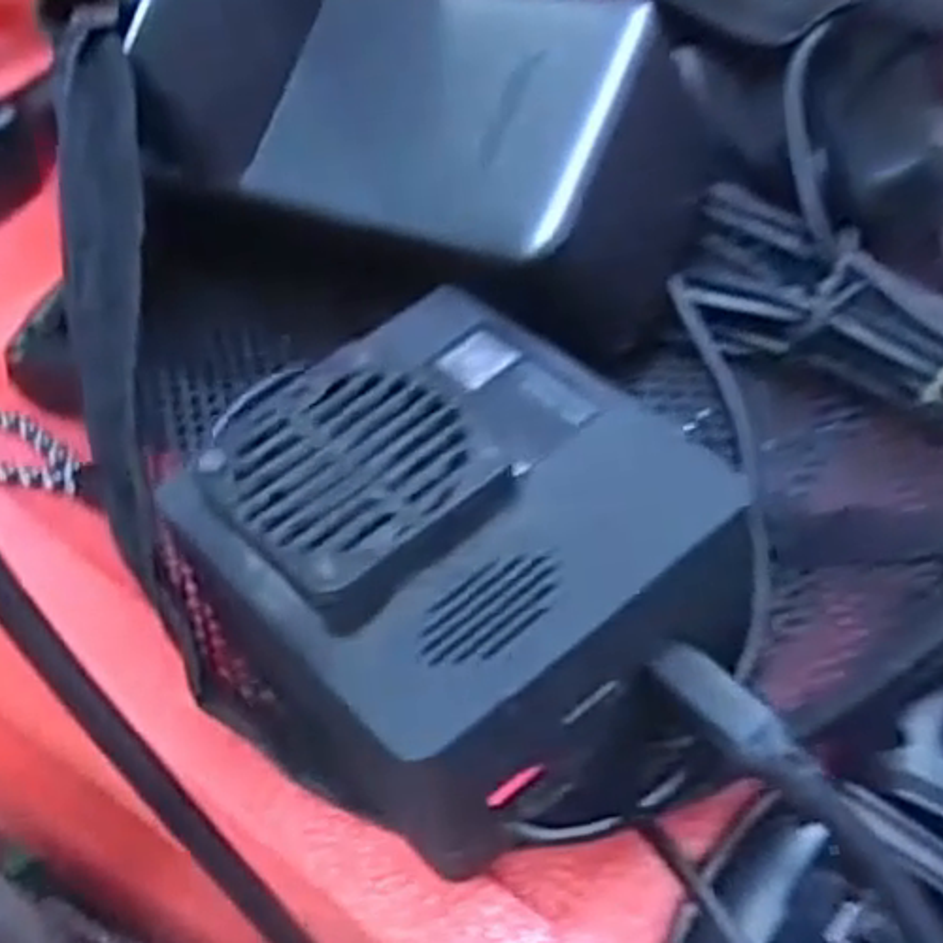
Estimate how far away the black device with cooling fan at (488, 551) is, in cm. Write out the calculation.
Endpoints: (295, 369), (595, 732)
True size ≈ 8.1 cm
Size in the image = √((595 - 295)² + (732 - 369)²) = 471 px
Focal length ≈ 1290 px
Distance = focal length · true size / size in the image = 1290 · 8.1 / 471 = 22.2 cm
